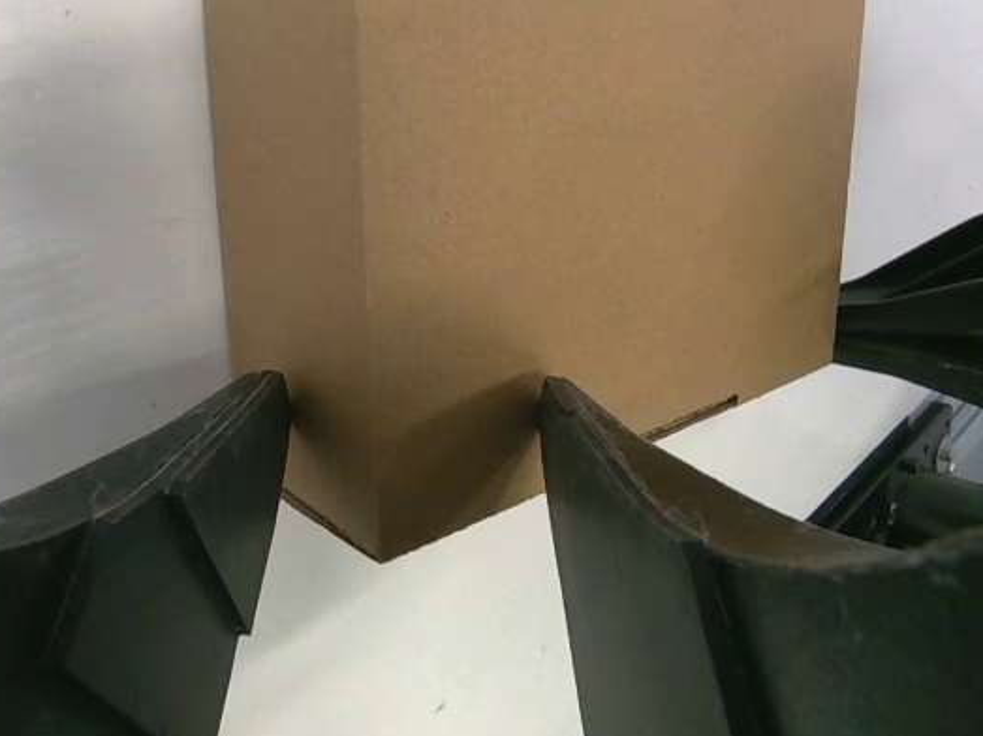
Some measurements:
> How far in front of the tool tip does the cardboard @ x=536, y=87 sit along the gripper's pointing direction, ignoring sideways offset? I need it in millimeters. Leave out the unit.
39
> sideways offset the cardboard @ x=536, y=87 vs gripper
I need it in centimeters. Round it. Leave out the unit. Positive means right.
+2
